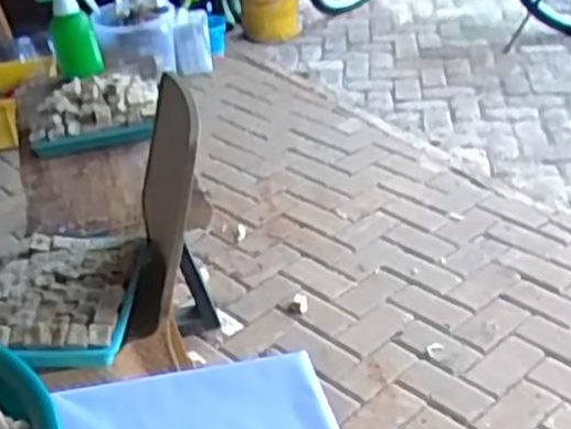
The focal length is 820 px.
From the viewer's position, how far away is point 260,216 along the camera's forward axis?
245.0 centimetres

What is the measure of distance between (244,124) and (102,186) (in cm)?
119.7

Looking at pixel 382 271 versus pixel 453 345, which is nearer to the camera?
pixel 453 345

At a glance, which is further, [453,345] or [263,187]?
[263,187]

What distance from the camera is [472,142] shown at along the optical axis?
2806 mm

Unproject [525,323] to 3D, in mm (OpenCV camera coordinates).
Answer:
(565, 258, 1958)

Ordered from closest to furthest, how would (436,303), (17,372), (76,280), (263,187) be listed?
(17,372)
(76,280)
(436,303)
(263,187)

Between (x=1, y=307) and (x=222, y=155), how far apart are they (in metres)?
1.441

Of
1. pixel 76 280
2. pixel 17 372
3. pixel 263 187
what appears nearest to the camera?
pixel 17 372

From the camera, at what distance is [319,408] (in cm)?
71.6

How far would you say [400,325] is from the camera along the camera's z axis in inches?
78.87

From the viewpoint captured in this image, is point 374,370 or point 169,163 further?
point 374,370

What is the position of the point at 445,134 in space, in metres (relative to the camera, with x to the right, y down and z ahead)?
(0.546, -0.272, 2.858)

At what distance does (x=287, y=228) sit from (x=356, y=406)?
733 mm

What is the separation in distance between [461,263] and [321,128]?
0.906 meters

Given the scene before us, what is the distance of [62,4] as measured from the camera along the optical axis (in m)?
2.204

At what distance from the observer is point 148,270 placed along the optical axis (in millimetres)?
1591

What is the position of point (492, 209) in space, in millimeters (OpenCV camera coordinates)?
(594, -13, 2405)

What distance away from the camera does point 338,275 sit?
2183mm

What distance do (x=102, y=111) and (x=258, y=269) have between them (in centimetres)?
60.9

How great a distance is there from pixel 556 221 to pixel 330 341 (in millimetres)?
801

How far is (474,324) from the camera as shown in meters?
1.981

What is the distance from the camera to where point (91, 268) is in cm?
147.4
